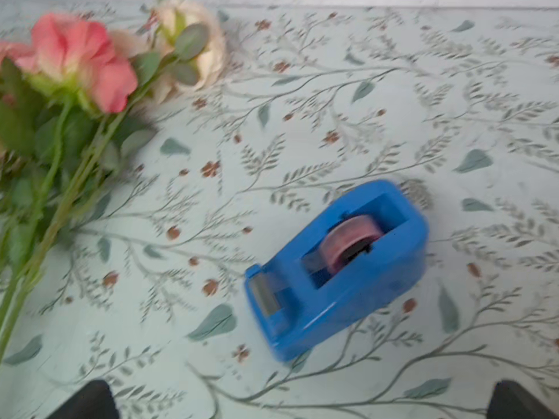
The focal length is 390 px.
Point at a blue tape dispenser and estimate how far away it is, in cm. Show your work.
Position in the image: (349, 264)
Endpoints: (258, 321), (419, 213)
Size in the image = √((419 - 258)² + (321 - 213)²) = 194 px
Physical size ≈ 11.2 cm
Depth = focal length × physical size / size in the image = 390 × 11.2 / 194 = 22.5 cm
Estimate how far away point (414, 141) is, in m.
0.330
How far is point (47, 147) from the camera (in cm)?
30.3
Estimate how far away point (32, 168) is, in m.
0.294
